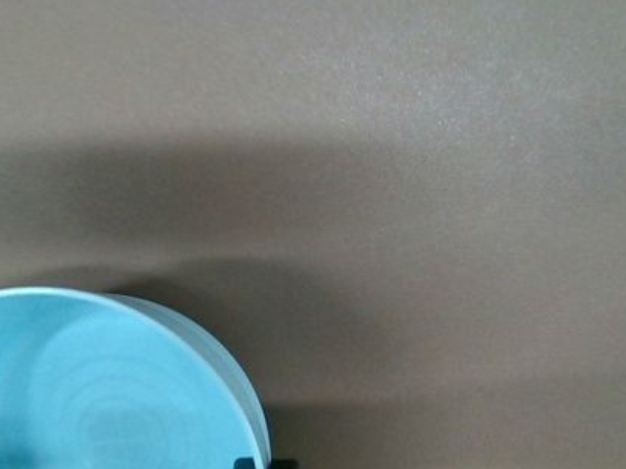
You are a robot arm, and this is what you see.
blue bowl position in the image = (41, 442)
